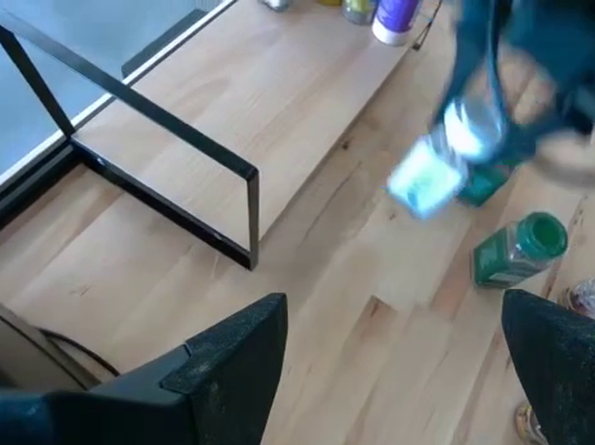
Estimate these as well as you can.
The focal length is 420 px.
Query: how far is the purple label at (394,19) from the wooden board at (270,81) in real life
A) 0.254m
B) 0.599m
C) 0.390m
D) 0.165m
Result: D
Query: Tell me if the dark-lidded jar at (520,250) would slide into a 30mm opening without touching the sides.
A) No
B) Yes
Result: A
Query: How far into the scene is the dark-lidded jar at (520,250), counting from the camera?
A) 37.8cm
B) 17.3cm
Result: A
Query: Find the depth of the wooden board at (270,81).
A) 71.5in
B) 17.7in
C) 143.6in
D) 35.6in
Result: B
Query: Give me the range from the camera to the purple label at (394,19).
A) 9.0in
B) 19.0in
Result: B
